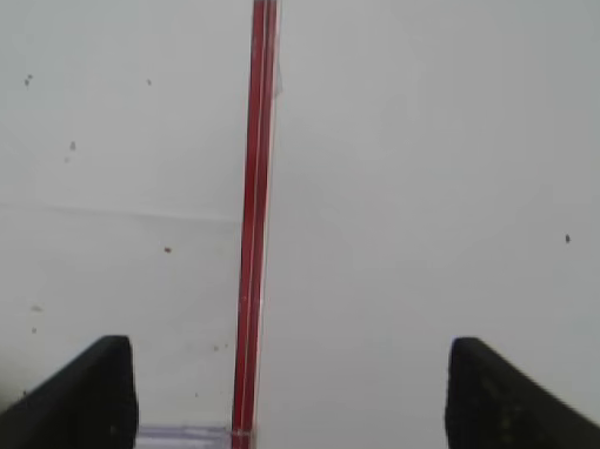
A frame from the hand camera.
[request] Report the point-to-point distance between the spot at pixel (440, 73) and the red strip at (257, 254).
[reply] 120 mm
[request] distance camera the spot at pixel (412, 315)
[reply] 287 mm
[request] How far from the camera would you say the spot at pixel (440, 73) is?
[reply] 265 mm
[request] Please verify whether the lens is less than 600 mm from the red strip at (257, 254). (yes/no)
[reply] yes
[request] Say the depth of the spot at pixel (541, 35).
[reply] 264 mm
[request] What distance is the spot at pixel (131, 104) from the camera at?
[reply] 259 mm
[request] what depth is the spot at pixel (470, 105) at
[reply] 268 mm
